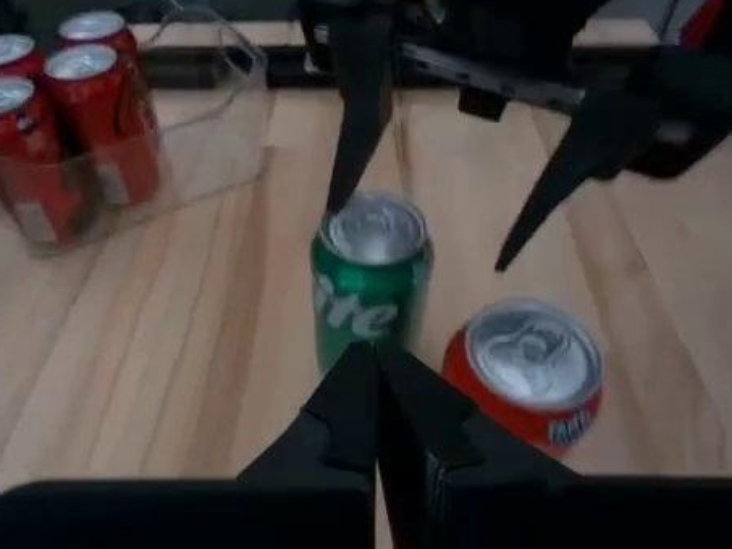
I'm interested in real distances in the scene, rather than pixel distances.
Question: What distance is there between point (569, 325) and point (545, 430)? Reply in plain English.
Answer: Around 4.9 cm.

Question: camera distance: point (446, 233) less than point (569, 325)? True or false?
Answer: false

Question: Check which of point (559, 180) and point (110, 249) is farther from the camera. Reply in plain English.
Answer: Point (110, 249) is further.

